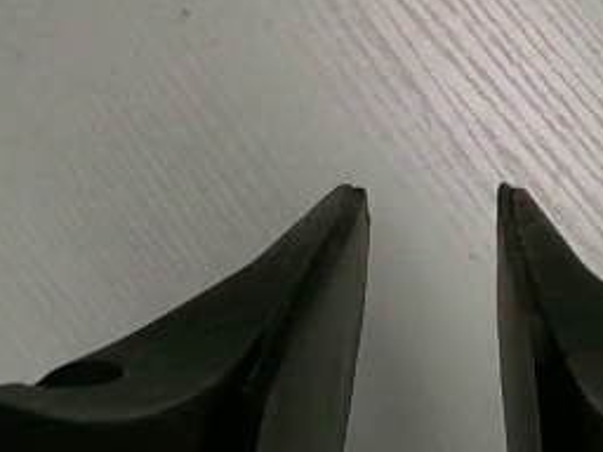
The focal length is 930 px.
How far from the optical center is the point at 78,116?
0.301 metres

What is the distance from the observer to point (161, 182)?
11.71 inches

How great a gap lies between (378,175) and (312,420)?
18.5 centimetres

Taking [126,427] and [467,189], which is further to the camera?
[467,189]

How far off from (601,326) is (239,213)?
0.212 m

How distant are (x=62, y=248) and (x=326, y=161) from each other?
0.085 metres

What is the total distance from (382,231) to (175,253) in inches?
2.51

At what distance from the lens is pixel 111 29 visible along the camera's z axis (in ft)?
0.980

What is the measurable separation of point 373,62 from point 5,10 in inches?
4.59

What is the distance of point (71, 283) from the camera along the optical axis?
11.90 inches

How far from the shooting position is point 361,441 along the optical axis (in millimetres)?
291

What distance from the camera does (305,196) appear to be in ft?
0.955

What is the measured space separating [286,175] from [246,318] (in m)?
0.198

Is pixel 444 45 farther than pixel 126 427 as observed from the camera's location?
Yes

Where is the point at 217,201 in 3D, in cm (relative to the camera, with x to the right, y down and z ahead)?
(-2.5, -0.8, 29.5)

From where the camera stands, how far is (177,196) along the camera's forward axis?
0.974 feet

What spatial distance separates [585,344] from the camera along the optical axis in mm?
84

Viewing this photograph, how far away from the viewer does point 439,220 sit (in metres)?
0.285

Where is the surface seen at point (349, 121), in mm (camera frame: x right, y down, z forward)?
(15, -33, 288)

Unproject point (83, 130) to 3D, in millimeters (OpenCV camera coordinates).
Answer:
(-66, -30, 301)
